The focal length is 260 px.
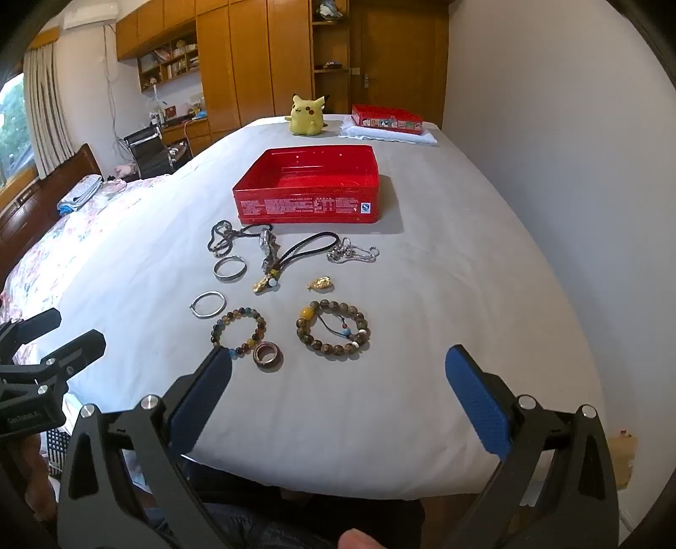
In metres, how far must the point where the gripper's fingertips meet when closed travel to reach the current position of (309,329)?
0.16

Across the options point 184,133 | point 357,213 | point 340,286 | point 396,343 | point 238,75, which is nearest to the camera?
point 396,343

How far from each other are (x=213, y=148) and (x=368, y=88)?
223.7cm

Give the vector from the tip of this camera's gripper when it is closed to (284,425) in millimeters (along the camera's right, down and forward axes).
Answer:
(-51, 99, 77)

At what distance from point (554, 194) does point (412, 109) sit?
2.18 metres

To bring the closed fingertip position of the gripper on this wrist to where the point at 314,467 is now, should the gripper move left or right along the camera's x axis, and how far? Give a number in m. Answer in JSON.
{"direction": "left", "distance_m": 0.022}

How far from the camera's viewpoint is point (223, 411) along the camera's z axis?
0.21m

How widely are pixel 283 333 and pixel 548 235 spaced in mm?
1186

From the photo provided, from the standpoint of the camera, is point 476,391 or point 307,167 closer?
point 476,391

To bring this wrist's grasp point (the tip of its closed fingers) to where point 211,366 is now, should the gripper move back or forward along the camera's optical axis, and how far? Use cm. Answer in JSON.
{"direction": "back", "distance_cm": 4.3}

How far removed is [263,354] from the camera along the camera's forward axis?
0.26 metres

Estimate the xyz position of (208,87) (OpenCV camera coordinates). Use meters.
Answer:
(-1.267, -1.849, 1.780)

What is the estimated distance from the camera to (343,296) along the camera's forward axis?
31.6cm

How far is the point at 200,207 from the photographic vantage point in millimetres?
495

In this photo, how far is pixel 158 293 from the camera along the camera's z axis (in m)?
0.32

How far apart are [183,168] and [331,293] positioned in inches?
29.78

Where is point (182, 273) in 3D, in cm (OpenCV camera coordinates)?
(-24.2, -0.5, 34.8)

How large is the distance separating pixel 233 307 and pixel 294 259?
0.367 feet

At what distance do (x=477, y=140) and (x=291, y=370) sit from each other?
204.8cm

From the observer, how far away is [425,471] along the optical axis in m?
0.17

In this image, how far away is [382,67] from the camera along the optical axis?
2.05 meters

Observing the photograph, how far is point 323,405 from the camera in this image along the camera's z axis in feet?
0.72

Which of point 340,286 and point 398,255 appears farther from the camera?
point 398,255

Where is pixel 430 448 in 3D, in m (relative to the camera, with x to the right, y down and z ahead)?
(0.082, 0.155, 0.186)

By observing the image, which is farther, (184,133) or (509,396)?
(184,133)

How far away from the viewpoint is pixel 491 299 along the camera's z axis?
1.003 feet

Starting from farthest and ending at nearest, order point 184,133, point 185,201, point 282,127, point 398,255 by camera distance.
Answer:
point 184,133 > point 282,127 > point 185,201 > point 398,255
